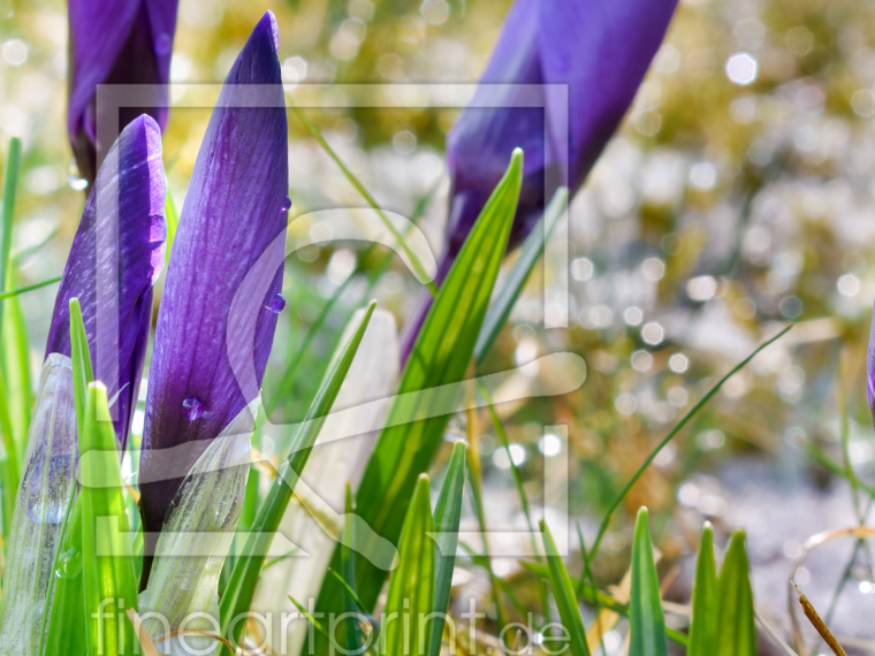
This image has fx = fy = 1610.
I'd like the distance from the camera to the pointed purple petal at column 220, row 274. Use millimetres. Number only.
140

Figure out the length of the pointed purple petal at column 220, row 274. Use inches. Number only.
1.8

